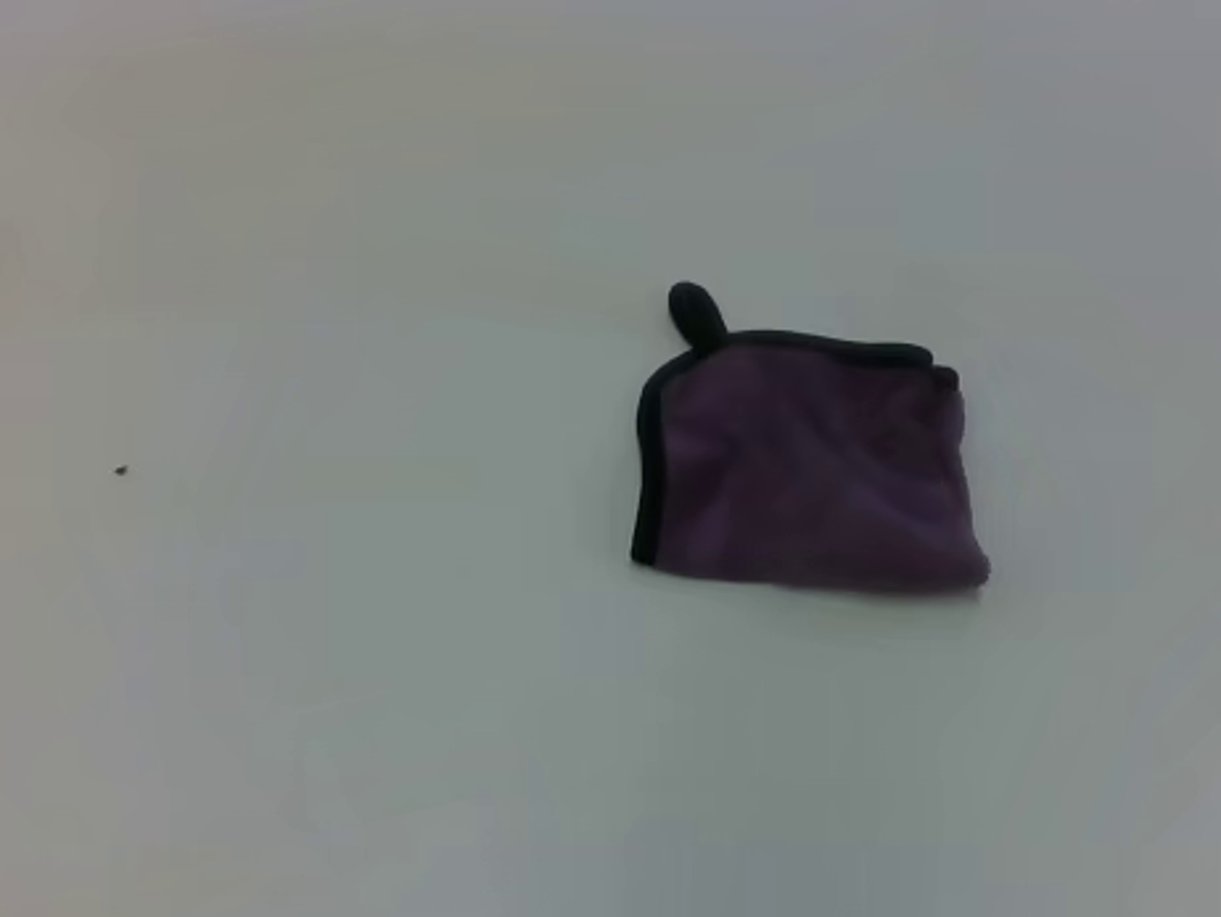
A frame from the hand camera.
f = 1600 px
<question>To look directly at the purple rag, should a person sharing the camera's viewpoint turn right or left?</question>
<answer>Right</answer>
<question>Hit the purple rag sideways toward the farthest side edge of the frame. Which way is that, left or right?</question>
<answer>Left</answer>
